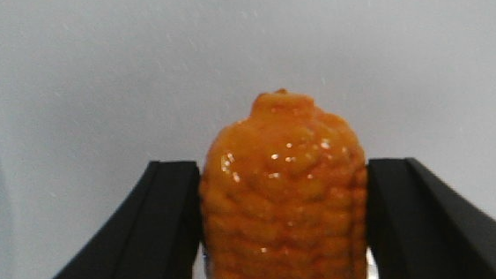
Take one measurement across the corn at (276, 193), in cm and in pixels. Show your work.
True size: about 4.0 cm
Edge pixels: (200, 193), (366, 193)
Size in the image = 366 - 200 = 166 px
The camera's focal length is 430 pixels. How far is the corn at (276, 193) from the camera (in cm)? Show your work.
Depth = focal length * true size / size in the image = 430 * 4.0 / 166 = 10.4 cm
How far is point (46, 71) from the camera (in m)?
0.175
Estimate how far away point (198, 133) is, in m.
0.174
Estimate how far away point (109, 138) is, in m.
0.174
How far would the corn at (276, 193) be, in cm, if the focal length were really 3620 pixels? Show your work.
Depth = focal length * true size / size in the image = 3620 * 4.0 / 166 = 87.2 cm
